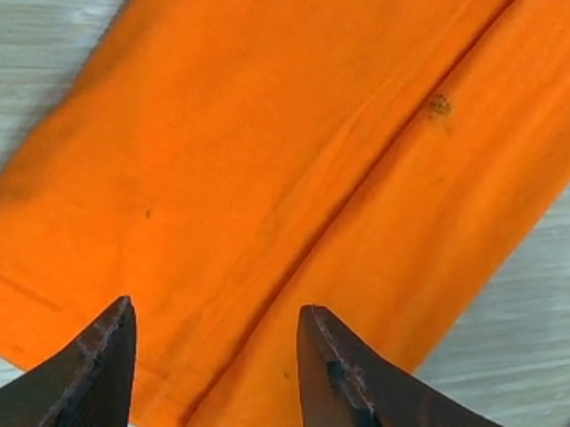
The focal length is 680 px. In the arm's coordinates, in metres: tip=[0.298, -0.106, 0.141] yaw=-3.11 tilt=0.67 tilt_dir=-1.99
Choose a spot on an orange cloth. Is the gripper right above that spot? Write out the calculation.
Orange cloth: at (390, 38)
Going straight down, the gripper lands at: (118, 190)
Error right in the picture: about 0.115 m
Error up in the picture: about 0.057 m
Picture right, in the arm's axes = (cos(yaw), sin(yaw)) = (cos(-3.11), sin(-3.11)) = (-1.000, -0.032)
Picture up, in the arm's axes = (-sin(yaw), cos(yaw)) = (0.032, -1.000)
Move = error right * picture right + error up * picture up = 0.115 * (-1.000, -0.032) + 0.057 * (0.032, -1.000) = (-0.113, -0.061) m
Target = tip + move = (0.298, -0.106) + (-0.113, -0.061) = (0.185, -0.167) m
Distance to move = sqrt((-0.113)^2 + (-0.061)^2) = 0.128 m
Lined up (within 0.02 m)? 0.128 >= 0.02, so no
